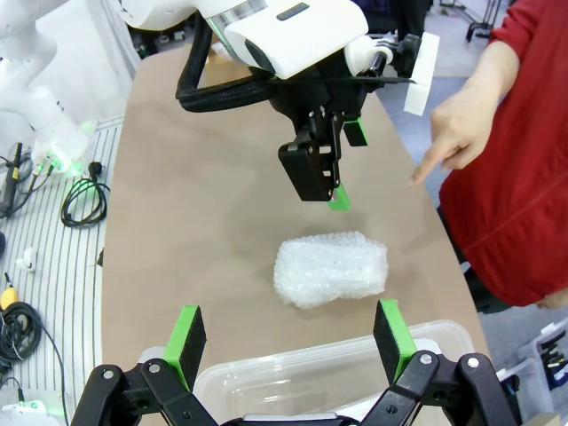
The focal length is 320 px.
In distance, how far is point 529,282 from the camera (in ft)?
1.58

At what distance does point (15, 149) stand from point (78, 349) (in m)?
0.77

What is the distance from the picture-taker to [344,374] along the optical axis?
1.343 ft

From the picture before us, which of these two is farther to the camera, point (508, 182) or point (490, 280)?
point (490, 280)

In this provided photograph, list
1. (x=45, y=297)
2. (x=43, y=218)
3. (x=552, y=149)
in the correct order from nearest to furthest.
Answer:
(x=552, y=149), (x=45, y=297), (x=43, y=218)

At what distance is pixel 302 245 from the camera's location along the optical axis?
16.60 inches

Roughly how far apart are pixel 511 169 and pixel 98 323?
85.1cm

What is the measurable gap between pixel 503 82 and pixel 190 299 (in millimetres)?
583

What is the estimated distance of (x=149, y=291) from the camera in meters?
0.48

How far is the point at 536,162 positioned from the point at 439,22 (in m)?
3.29

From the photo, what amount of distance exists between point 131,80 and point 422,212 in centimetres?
213.2

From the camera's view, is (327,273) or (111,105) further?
(111,105)

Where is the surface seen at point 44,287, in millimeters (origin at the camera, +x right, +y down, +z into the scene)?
(-593, 169, 631)

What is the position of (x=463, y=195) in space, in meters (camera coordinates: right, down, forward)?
(0.374, -0.048, 0.606)

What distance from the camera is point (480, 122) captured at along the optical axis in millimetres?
335

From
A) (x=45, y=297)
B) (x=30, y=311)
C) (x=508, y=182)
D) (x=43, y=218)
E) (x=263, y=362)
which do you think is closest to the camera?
(x=263, y=362)

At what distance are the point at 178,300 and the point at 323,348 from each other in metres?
0.25

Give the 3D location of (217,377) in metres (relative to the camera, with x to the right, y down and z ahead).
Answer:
(-0.075, 0.178, 0.328)

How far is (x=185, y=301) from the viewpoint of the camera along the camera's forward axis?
0.47m

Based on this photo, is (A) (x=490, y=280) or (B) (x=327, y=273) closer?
(B) (x=327, y=273)

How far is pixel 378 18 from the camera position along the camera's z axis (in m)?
1.88

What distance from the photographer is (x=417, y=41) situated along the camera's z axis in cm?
18.3

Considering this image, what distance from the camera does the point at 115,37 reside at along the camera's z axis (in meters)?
1.65
